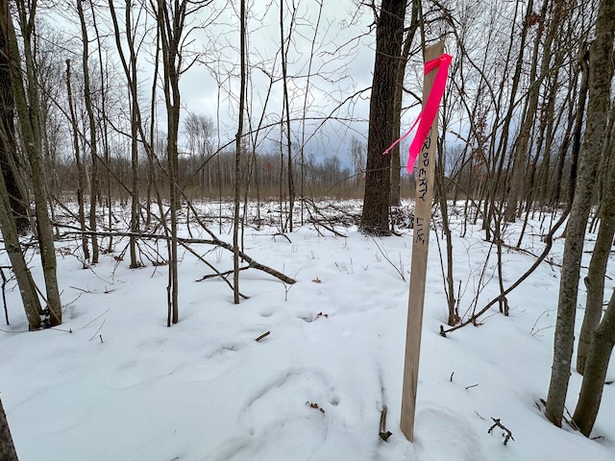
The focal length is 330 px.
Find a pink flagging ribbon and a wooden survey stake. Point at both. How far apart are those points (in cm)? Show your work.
Pink flagging ribbon: at (427, 109), depth ≈ 92.8 cm
Wooden survey stake: at (418, 257), depth ≈ 95.1 cm
Gap in the image plane ≈ 42.5 cm
Depth gap = 95.1 - 92.8 = 2.3 cm
Distance = sqrt(gap in the image plane^2 + depth gap^2) = sqrt(42.5^2 + 2.3^2) = 42.6 cm
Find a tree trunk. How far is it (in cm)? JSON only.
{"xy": [78, 163], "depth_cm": 239.0}
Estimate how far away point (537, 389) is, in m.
1.227
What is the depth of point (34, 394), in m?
1.141
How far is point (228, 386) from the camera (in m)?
1.195
